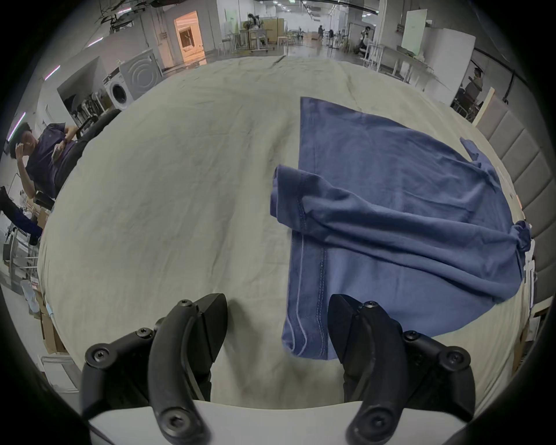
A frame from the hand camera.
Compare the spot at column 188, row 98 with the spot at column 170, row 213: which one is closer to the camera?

the spot at column 170, row 213

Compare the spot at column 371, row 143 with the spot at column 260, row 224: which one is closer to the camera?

the spot at column 260, row 224

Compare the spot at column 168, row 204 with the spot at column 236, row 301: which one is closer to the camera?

the spot at column 236, row 301

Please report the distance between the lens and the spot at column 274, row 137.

17.9 centimetres

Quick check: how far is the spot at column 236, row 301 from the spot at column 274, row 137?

17.5 centimetres

